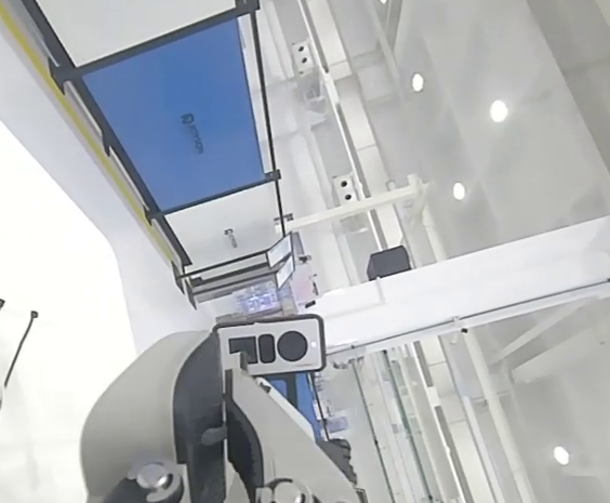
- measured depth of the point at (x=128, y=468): 9cm
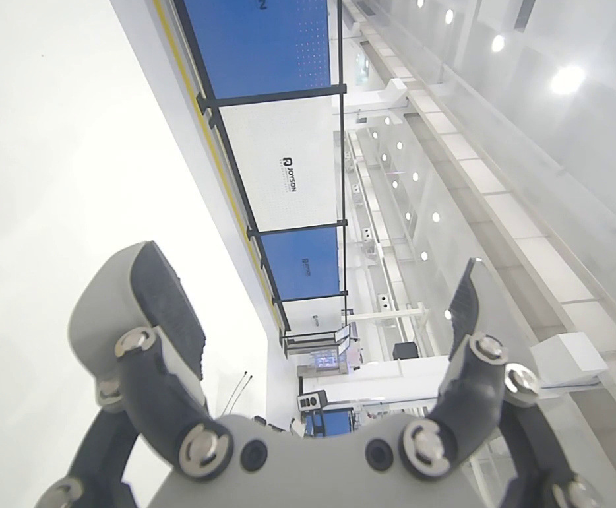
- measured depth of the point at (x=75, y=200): 27cm
